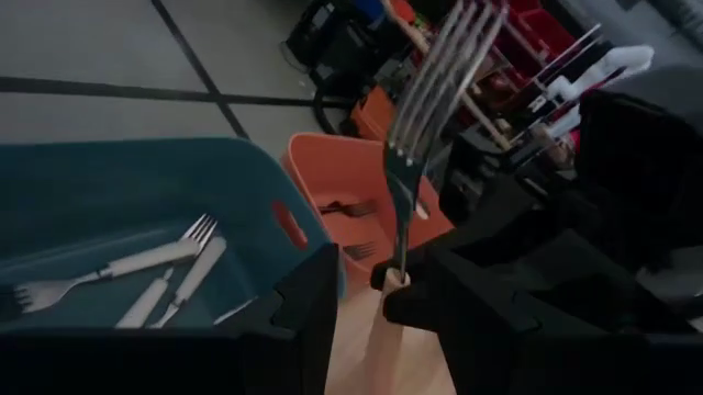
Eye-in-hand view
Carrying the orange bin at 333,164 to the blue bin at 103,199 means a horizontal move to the left in the frame.
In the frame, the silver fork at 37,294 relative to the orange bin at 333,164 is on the left.
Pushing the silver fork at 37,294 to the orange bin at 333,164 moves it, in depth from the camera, farther
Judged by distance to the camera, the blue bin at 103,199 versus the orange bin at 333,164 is closer.
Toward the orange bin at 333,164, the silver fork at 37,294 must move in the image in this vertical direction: up.
